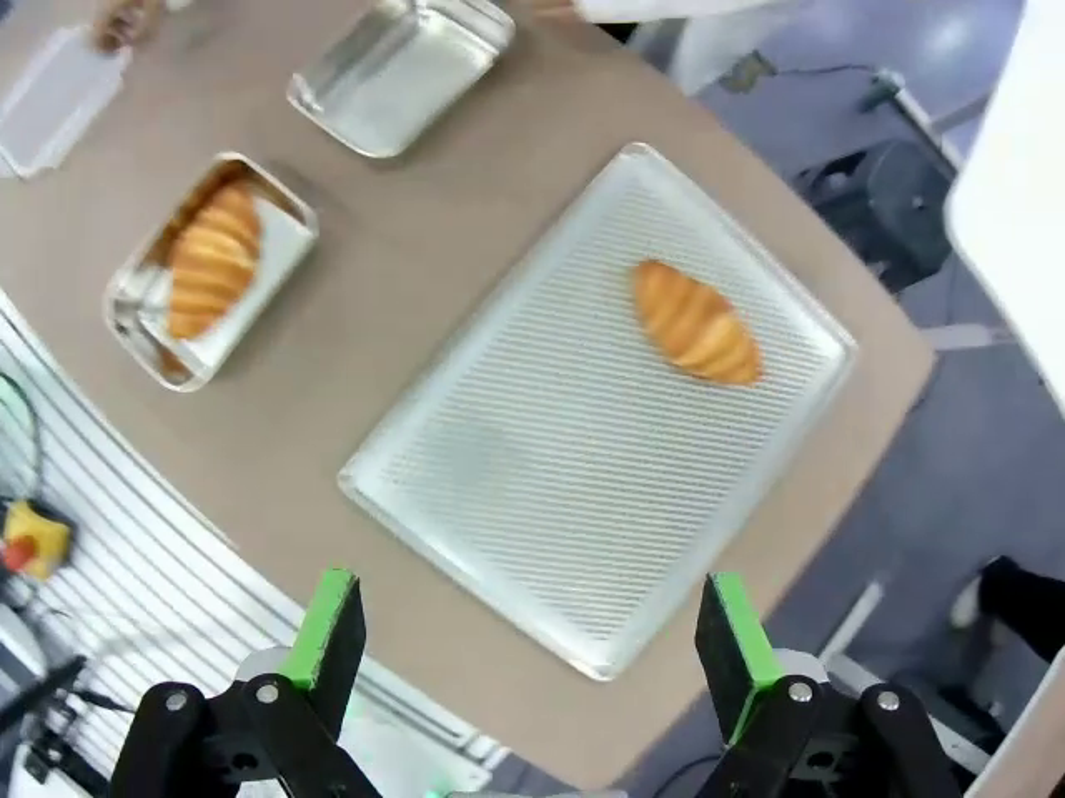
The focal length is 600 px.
Is the statement that the perforated metal tray @ (571, 474) outsizes the golden flaky croissant @ (696, 328) in real life untrue? Answer: no
Which would you need a bigger bag to carry, the perforated metal tray @ (571, 474) or the golden flaky croissant @ (696, 328)? Answer: the perforated metal tray
